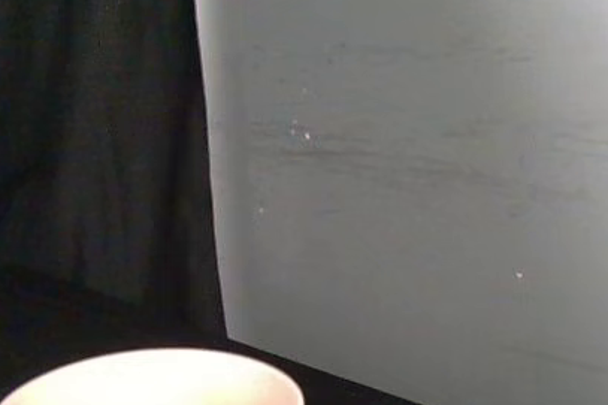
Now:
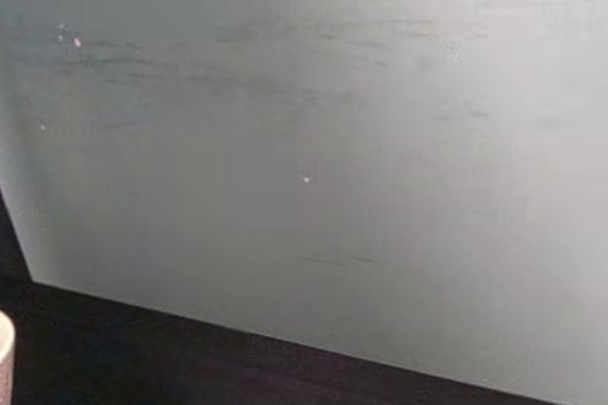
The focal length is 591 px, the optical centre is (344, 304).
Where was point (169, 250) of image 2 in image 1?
[364, 334]
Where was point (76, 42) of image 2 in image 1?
[306, 136]
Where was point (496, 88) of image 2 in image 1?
out of view
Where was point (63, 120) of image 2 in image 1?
[282, 204]
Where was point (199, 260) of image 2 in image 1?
[393, 347]
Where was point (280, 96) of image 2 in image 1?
[502, 191]
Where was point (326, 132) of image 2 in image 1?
[548, 228]
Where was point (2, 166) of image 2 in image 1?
[219, 243]
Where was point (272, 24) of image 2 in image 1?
[503, 123]
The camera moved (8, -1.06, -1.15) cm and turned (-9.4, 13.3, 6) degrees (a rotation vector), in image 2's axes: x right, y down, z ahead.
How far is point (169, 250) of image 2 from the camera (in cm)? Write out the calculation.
In image 1: (364, 334)
Lens distortion: small
Without the rotation = (364, 334) rotated by (9.4, -13.3, -6) degrees = (223, 241)
Disparity in x = 223 - 169 = 54 px
Pixels from centre = 223 - 344 = -121 px
Depth = (focal length * move right - pixels from centre * move ahead) / disparity = (591 * 8 - (-121) * (-1.15)) / 54 = (4728 - 139.15) / 54 = 4588.85 / 54 = 85.0 cm
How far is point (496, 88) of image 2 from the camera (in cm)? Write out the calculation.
In image 1: out of view, so can't triangulate
Estimated depth ~ 59.7 cm
